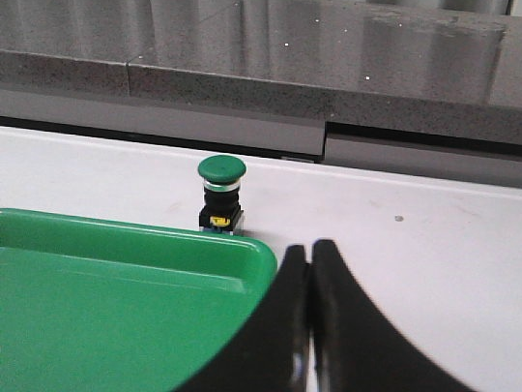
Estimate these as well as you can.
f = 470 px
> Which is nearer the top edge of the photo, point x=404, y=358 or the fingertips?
the fingertips
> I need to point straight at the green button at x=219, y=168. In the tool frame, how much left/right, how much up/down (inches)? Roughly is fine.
3 inches to the left and 3 inches down
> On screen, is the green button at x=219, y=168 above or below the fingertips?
above
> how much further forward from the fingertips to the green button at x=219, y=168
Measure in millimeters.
249 millimeters
